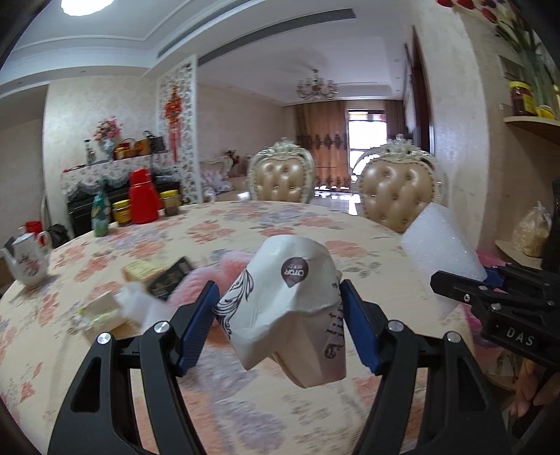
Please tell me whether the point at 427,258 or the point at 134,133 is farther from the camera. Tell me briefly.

The point at 134,133 is further away.

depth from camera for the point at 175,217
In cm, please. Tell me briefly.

Close to 87 cm.

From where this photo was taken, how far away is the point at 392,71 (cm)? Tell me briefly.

I'd say 248 cm.

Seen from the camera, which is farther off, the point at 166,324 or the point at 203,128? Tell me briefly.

The point at 203,128 is further.

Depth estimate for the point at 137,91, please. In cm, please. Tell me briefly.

212 cm from the camera.

